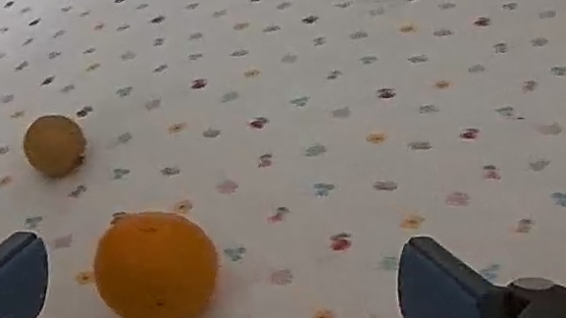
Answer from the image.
Prompt: For someone opposite the camera, to bring the orange near (x=156, y=268) closer to the small fruit near (x=55, y=146), should I say move it to your left or right?
Response: right

Prompt: If the arm picks up objects in order from the left of the image to the right, which does it grab first, the orange near (x=156, y=268) or the small fruit near (x=55, y=146)?
Response: the small fruit

